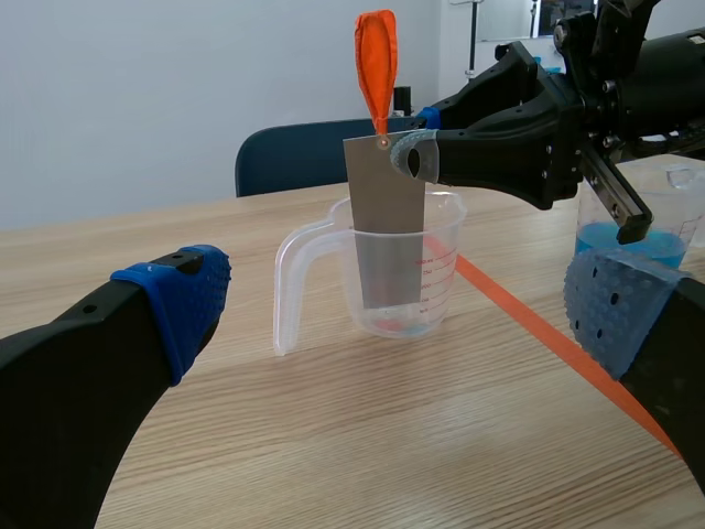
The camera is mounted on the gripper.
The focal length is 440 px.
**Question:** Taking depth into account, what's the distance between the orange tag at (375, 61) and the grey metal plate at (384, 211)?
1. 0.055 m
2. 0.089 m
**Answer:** 2

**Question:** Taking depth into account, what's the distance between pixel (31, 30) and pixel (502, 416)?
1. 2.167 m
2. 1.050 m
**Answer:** 2

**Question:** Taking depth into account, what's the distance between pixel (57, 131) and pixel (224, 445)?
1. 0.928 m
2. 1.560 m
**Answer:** 1

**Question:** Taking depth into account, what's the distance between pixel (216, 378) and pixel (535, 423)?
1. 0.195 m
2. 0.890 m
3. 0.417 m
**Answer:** 1

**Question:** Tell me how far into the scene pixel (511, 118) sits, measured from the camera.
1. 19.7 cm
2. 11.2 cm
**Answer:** 1

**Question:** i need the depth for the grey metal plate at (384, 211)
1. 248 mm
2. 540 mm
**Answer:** 1

